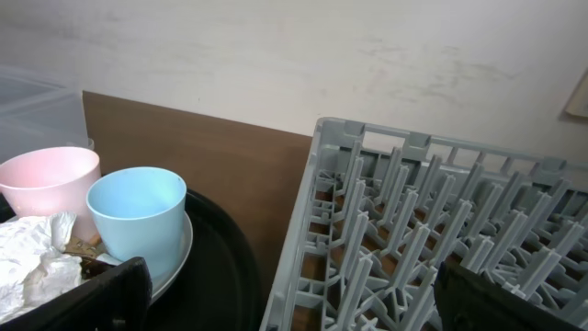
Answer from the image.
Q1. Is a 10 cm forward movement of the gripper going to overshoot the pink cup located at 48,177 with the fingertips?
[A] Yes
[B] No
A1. [B] No

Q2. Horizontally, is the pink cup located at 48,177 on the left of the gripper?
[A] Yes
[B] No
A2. [A] Yes

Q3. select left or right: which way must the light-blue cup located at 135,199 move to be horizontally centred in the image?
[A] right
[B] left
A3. [A] right

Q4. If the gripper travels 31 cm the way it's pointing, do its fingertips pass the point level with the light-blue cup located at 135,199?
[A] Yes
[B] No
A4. [A] Yes

